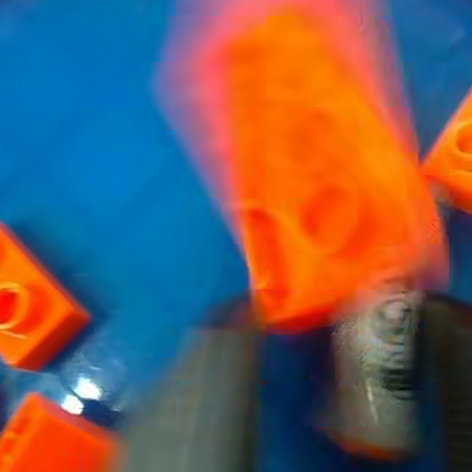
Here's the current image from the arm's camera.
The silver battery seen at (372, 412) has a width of 12 mm.
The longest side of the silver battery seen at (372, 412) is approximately 26 mm.
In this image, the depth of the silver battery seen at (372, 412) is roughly 89 mm.
